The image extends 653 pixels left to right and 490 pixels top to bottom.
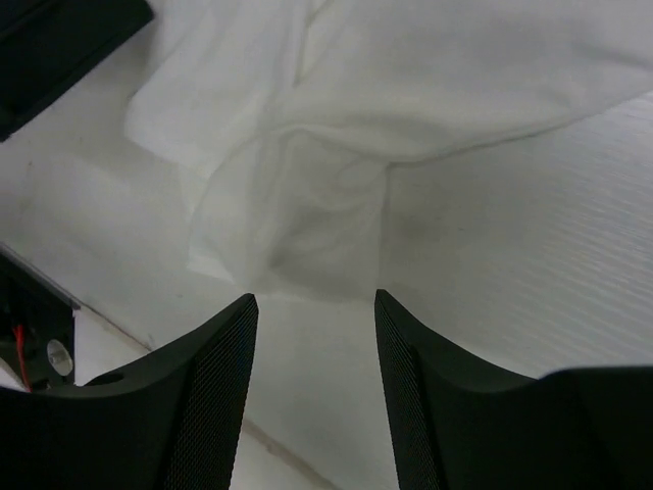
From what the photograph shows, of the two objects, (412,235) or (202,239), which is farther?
(202,239)

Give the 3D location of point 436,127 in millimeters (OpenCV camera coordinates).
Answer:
(40, -45, 147)

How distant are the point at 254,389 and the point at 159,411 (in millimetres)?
165

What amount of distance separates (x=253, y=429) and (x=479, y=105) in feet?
0.67

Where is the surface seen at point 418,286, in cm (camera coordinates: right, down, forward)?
(3.7, 1.5, 16.4)

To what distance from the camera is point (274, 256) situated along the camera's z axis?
0.20 meters

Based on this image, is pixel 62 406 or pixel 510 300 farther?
pixel 510 300

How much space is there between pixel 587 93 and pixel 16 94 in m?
0.20

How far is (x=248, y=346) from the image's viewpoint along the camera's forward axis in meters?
0.14

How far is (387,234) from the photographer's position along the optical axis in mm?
166

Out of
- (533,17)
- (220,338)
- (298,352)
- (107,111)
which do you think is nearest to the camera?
(220,338)

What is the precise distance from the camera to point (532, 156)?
135mm

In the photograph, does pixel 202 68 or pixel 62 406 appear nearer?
pixel 62 406

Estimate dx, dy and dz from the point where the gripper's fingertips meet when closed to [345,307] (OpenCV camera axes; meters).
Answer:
(0.013, 0.008, 0.035)

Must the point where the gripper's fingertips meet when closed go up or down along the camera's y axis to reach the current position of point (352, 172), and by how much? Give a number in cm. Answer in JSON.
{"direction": "up", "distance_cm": 5.1}

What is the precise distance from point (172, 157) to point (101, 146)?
61 mm

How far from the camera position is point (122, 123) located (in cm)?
22.7

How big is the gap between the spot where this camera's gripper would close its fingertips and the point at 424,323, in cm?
5.0

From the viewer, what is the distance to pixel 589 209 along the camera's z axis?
131 mm

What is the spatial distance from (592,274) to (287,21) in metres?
0.15

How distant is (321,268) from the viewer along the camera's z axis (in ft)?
0.61

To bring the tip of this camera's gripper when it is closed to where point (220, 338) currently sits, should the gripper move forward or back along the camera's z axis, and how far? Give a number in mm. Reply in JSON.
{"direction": "back", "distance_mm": 46}

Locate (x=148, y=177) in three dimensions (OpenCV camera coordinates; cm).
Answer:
(-10.2, -4.1, 22.7)

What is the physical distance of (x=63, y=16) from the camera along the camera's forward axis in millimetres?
156

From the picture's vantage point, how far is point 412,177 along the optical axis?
6.13 inches

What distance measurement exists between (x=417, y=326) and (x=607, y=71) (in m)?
0.10

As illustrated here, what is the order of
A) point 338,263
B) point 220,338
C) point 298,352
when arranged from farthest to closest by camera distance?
point 298,352 > point 338,263 > point 220,338
